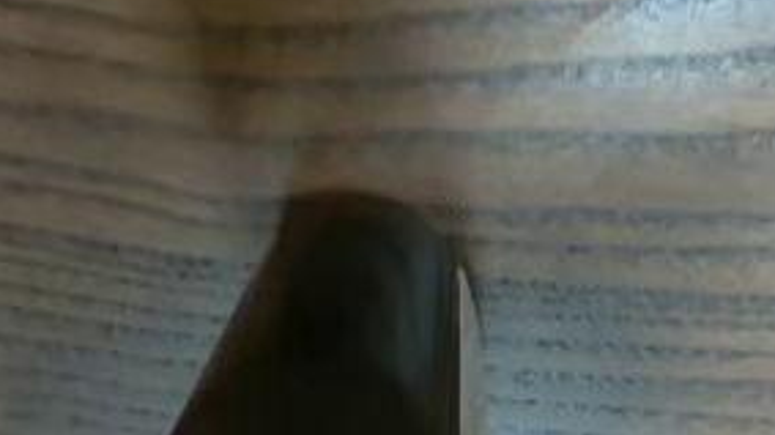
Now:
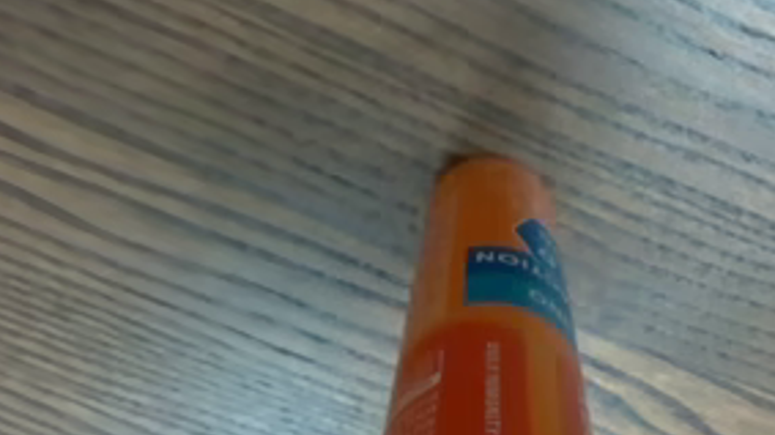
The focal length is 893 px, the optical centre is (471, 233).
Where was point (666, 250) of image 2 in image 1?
[45, 315]
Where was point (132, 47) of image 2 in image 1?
out of view
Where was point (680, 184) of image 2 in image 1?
[21, 227]
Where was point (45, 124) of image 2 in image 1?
out of view
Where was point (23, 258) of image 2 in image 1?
out of view
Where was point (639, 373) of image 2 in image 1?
out of view
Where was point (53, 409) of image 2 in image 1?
out of view
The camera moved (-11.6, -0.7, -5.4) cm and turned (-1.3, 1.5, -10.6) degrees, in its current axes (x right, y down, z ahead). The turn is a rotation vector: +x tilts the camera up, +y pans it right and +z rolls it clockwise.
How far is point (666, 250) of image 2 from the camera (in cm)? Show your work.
Match in image 1: (45, 315)
Lens distortion: small
With the camera's turn undone = (45, 315) rotated by (1.3, -1.5, 10.6) degrees = (10, 213)
Parallax in x = 10 - 666 = -656 px
Pixels from centre = 10 - 471 = -461 px
Depth = (focal length · move right - pixels from centre · move ahead) / parallax = (893 · (-11.6) - (-461) · (-5.4)) / (-656) = (-10358.8 - 2489.4) / (-656) = -12848.2 / (-656) = 19.6 cm
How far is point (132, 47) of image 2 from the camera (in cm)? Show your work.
Match in image 1: out of view, so can't triangulate
Depth by eye ≈ 18.1 cm
